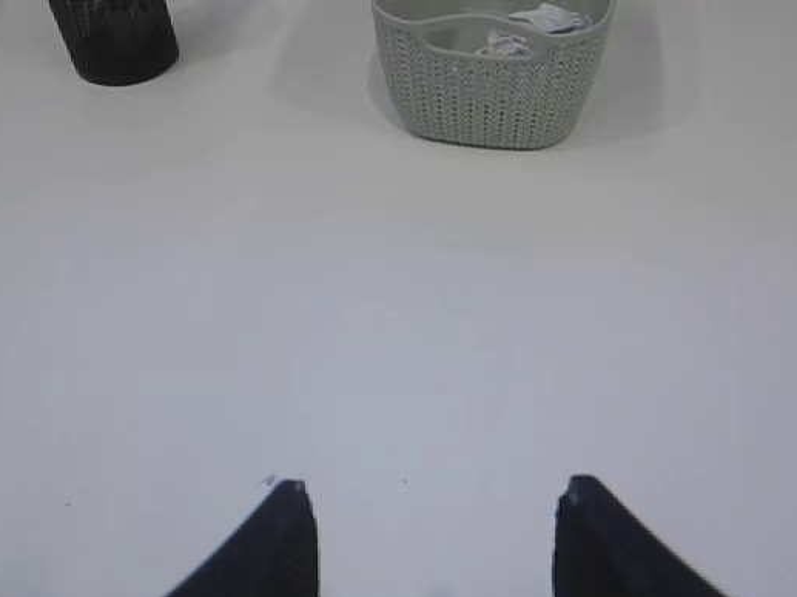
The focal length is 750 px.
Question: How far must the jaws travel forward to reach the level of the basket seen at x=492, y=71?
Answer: 39.6 cm

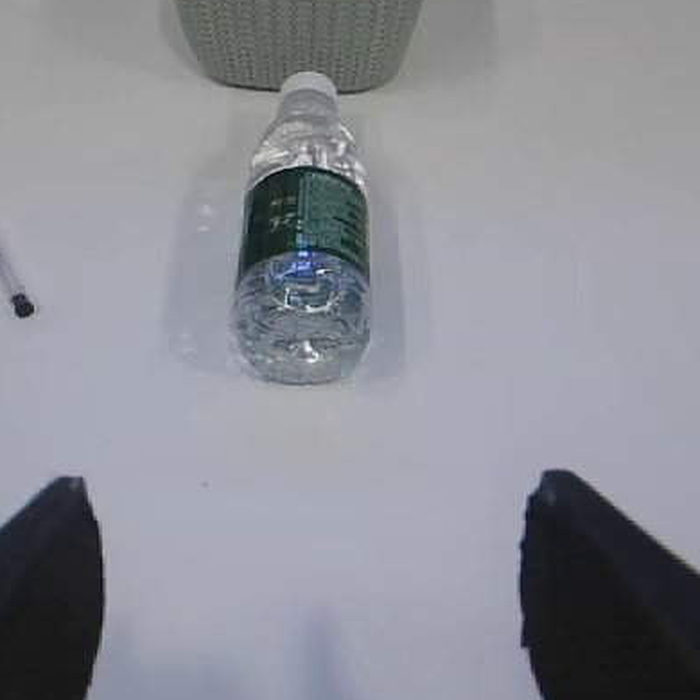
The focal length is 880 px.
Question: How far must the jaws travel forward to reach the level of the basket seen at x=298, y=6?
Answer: 39.8 cm

